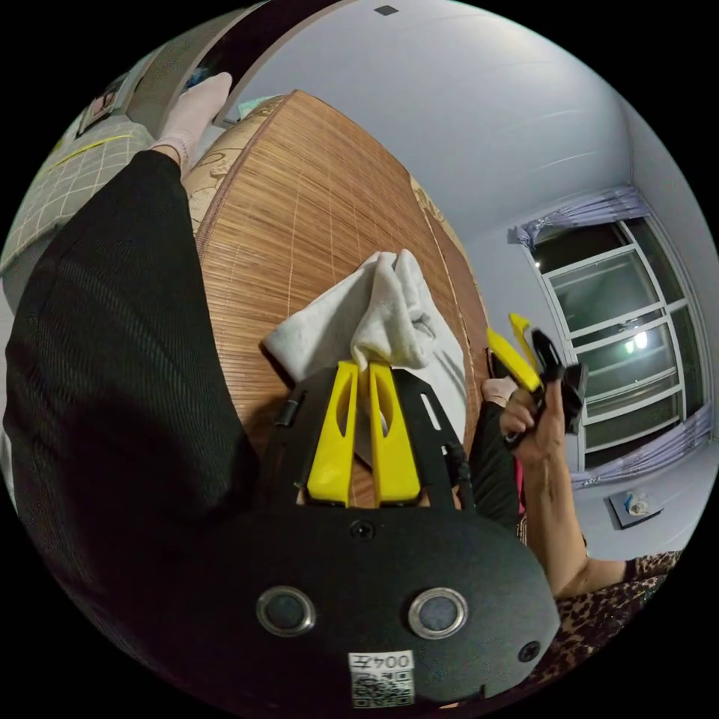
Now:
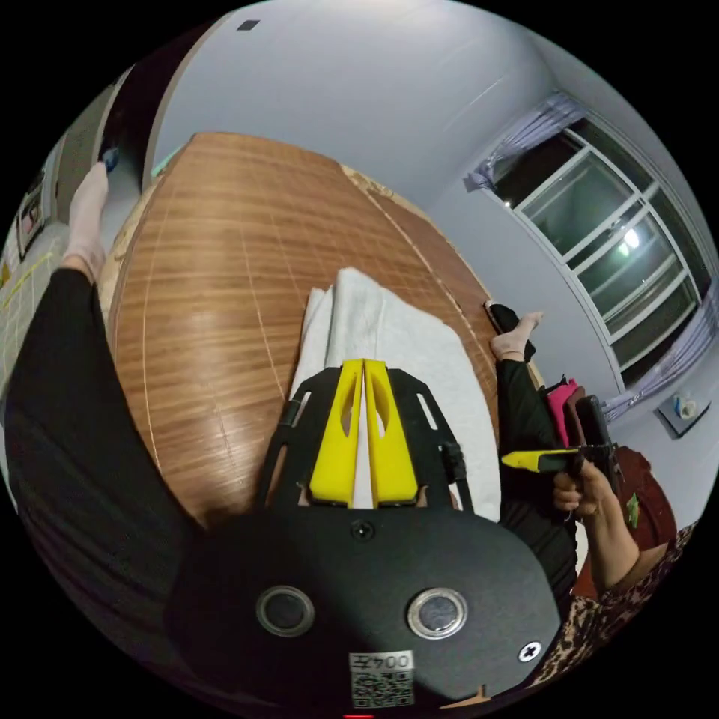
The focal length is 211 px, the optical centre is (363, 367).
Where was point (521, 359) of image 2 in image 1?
[504, 405]
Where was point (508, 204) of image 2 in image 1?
[538, 265]
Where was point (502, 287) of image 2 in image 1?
[505, 339]
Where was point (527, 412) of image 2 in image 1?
[496, 450]
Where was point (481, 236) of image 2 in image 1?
[505, 287]
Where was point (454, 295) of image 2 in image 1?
[467, 332]
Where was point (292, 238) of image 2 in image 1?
[366, 233]
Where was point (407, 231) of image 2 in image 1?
[446, 261]
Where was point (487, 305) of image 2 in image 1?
[489, 351]
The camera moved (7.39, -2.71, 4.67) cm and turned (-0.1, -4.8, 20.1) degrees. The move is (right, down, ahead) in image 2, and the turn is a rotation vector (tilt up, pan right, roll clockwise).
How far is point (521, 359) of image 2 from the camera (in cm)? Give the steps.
Match in image 1: (504, 405)
Lens distortion: too large to triangulate
Estimated depth ≈ 59.0 cm
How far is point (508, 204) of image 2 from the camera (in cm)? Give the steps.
Match in image 1: (538, 265)
Lens distortion: too large to triangulate
Estimated depth ≈ 145.7 cm
